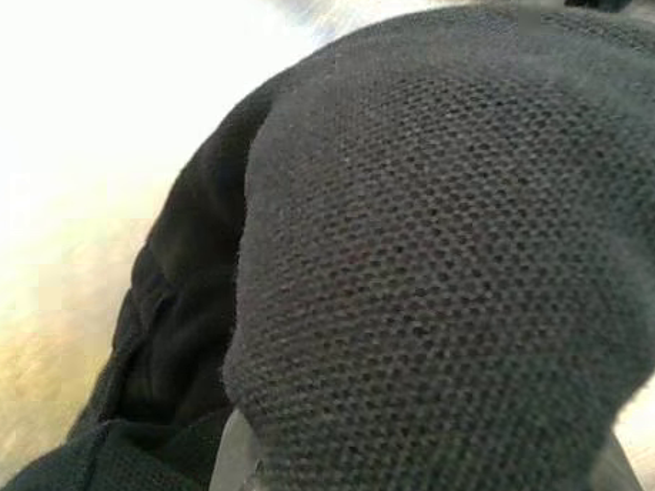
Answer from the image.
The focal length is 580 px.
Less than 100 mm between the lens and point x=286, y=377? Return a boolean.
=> true
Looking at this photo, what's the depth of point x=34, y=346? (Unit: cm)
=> 20.3
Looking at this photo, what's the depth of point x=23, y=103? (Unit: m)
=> 0.168
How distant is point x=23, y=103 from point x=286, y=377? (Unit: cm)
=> 15.2
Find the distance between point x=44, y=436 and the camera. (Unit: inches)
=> 8.6
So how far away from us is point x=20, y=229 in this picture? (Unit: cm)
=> 18.3
